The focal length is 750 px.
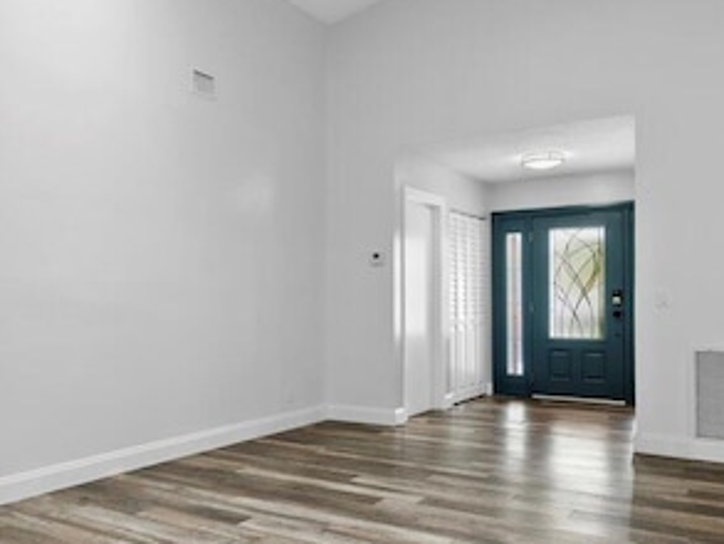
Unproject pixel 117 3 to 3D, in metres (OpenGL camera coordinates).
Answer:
(-1.68, 1.84, -4.98)

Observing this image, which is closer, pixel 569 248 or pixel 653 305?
pixel 653 305

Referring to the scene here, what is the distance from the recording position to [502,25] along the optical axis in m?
6.85

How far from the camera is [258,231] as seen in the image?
6.46m

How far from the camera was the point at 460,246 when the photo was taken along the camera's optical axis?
30.0 feet

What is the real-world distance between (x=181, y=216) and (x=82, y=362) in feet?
4.84

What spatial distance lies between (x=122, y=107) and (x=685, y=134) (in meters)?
4.13

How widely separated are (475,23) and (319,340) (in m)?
3.12

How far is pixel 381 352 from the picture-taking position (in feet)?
23.5

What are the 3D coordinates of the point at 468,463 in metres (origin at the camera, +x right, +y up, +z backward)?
(0.71, -1.37, -5.51)

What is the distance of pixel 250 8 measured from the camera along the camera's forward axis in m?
6.48

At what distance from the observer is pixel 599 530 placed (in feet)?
13.1

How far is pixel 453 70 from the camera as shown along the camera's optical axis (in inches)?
277

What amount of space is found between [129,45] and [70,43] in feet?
1.93

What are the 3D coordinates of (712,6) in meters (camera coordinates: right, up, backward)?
(2.42, 1.89, -6.19)

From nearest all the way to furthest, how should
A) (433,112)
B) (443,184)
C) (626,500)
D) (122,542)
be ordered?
(122,542), (626,500), (433,112), (443,184)

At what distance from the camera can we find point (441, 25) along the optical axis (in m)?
7.08

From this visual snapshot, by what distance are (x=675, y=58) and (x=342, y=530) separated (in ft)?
14.7

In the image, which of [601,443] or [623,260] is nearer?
[601,443]

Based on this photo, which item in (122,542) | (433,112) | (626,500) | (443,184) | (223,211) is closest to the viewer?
(122,542)

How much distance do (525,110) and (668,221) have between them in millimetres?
1415

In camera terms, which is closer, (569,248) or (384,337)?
(384,337)

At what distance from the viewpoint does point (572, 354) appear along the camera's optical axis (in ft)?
31.5
